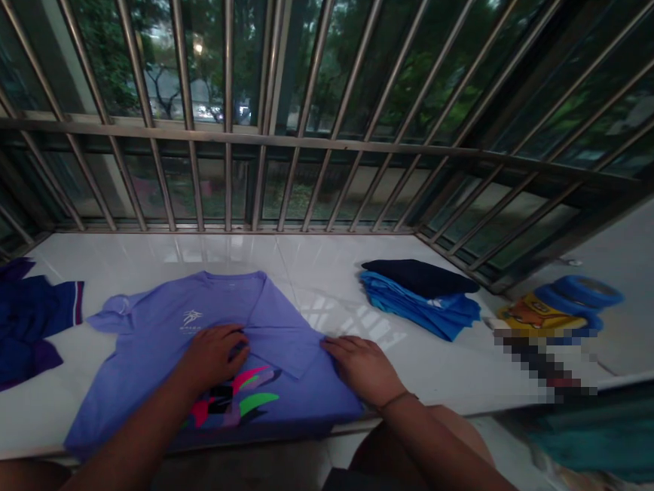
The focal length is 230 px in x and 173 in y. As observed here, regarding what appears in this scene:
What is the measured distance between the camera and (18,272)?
44.0 centimetres

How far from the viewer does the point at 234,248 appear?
37.01 inches

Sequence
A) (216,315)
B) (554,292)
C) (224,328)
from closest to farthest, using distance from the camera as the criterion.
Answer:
(224,328) → (216,315) → (554,292)

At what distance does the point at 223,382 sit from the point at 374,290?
1.557 feet

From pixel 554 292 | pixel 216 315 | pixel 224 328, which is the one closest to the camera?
pixel 224 328

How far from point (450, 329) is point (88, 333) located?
81.0cm

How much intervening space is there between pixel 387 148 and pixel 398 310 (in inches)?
24.03

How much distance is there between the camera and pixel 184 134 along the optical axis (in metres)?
0.520

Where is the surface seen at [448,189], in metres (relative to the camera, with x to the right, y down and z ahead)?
(0.447, -0.290, 1.063)

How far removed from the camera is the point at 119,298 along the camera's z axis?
0.458 metres

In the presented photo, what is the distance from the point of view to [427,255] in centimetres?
106.4

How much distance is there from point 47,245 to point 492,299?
1455mm

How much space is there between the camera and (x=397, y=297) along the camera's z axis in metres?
0.683

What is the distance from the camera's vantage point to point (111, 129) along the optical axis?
1.479 ft

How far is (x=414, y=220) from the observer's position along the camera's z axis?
3.857ft

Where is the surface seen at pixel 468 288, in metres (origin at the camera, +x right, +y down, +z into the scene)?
(0.351, 0.146, 0.738)

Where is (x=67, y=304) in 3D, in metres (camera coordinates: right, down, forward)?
(-0.604, 0.188, 0.415)

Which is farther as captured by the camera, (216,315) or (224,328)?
(216,315)

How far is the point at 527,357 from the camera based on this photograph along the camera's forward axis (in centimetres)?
76.9

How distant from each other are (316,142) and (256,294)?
585 mm

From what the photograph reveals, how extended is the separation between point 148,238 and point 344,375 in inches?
32.66

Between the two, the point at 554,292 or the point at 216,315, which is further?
the point at 554,292
